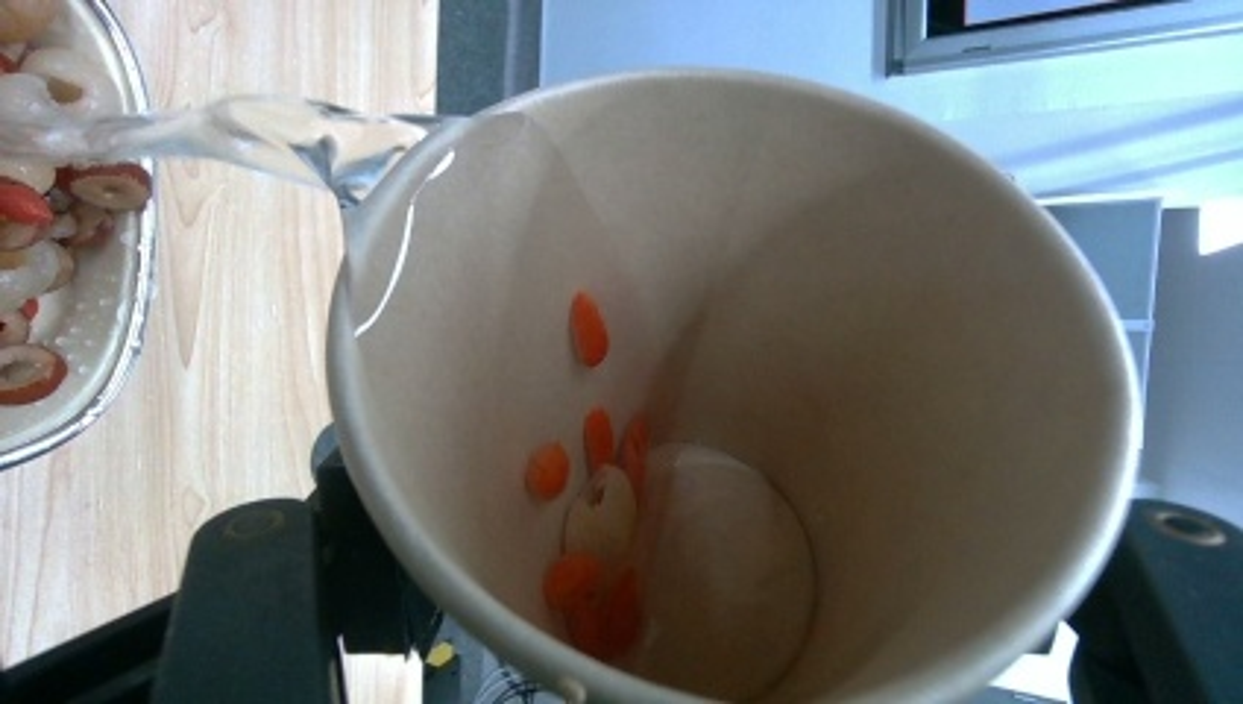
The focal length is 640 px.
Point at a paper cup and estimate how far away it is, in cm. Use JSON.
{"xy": [734, 382], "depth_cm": 14.8}
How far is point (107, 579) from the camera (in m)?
0.294
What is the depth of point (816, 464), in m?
0.136
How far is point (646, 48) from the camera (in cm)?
152.0
